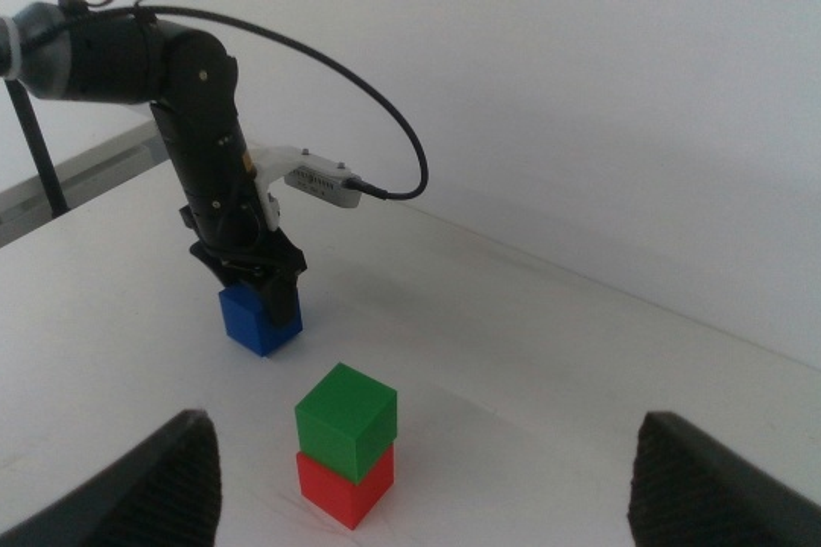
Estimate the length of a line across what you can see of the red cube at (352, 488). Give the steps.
Actual size ~ 6.6 cm
Endpoints: (302, 493), (390, 486)
Apparent size = sqrt((390 - 302)**2 + (493 - 486)**2) = 88 px
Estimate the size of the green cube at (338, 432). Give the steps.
Actual size ~ 6.7 cm
Endpoints: (321, 462), (371, 379)
Apparent size = sqrt((371 - 321)**2 + (462 - 379)**2) = 97 px
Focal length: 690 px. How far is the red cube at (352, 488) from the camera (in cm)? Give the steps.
Depth = focal length * actual size / apparent size = 690 * 6.6 / 88 = 51.8 cm
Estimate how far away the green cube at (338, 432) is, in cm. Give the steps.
Depth = focal length * actual size / apparent size = 690 * 6.7 / 97 = 47.7 cm
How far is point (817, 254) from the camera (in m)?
0.569
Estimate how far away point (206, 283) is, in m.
0.701
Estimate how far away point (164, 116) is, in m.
0.469
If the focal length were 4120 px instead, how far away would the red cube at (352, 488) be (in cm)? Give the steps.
Depth = focal length * actual size / apparent size = 4120 * 6.6 / 88 = 309.0 cm
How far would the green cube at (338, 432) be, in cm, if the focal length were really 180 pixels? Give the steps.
Depth = focal length * actual size / apparent size = 180 * 6.7 / 97 = 12.4 cm
